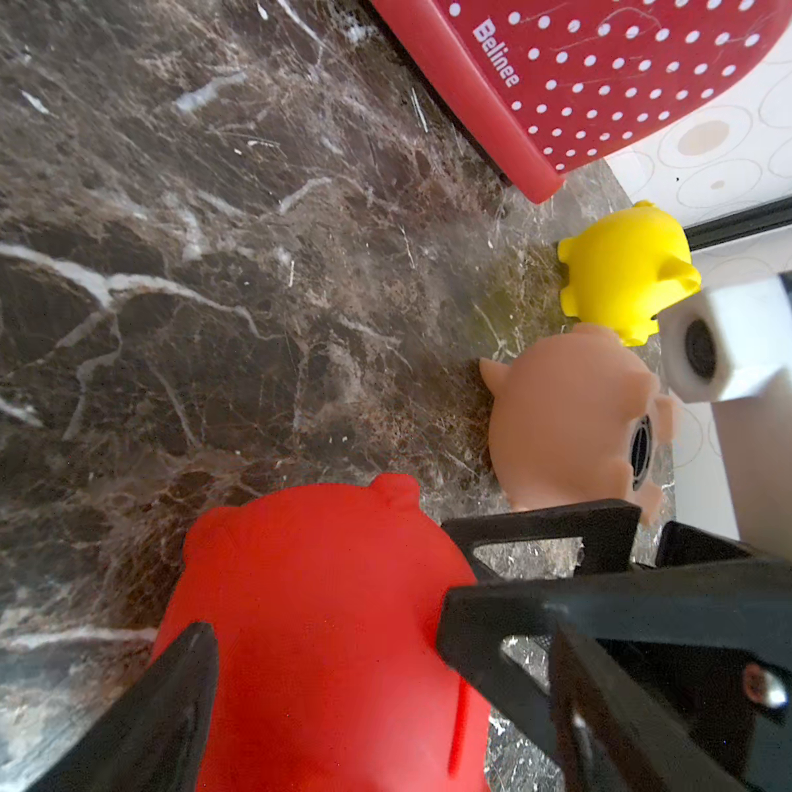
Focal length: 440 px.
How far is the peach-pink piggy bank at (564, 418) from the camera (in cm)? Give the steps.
Actual span ≈ 11.7 cm
Edge pixels: (491, 412), (675, 427)
Span in the image = √((675 − 491)² + (427 − 412)²) = 185 px
Depth = focal length × actual span / span in the image = 440 × 11.7 / 185 = 27.8 cm
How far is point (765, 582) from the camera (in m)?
0.095
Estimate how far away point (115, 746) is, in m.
0.063
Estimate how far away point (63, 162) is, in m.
0.149
